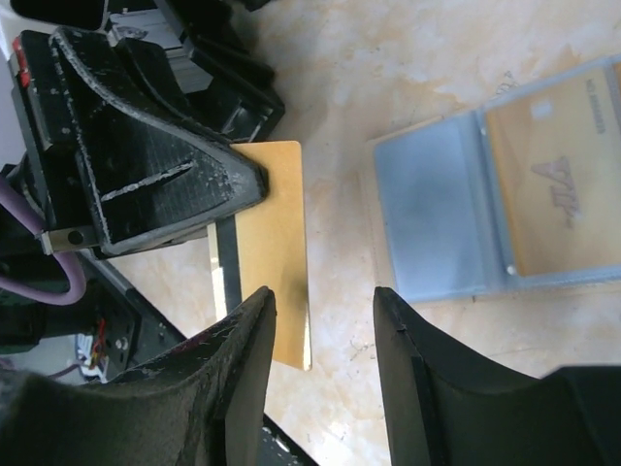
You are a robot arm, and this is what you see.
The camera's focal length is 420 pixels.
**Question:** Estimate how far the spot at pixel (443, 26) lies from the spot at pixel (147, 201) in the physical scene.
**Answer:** 7.4 inches

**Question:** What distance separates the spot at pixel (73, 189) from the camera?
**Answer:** 7.7 inches

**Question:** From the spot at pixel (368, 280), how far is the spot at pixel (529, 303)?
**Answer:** 3.8 inches

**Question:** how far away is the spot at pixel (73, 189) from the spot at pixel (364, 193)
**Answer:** 6.3 inches

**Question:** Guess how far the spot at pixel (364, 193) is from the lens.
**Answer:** 10.6 inches

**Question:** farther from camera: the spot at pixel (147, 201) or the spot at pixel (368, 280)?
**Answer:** the spot at pixel (368, 280)

